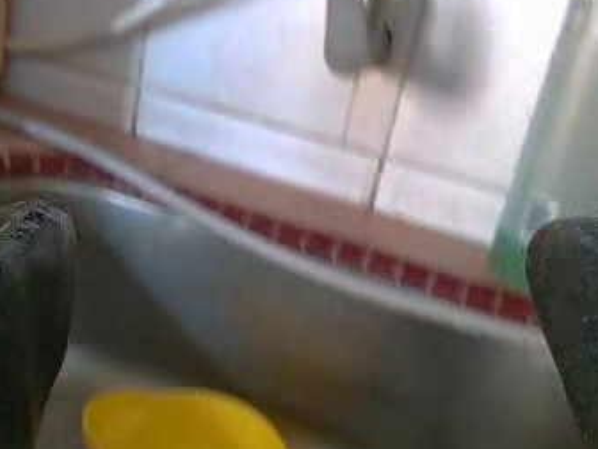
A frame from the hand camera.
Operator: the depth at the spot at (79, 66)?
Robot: 54.2 centimeters
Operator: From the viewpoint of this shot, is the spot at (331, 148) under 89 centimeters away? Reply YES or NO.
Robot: YES
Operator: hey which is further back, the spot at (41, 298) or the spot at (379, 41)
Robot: the spot at (379, 41)
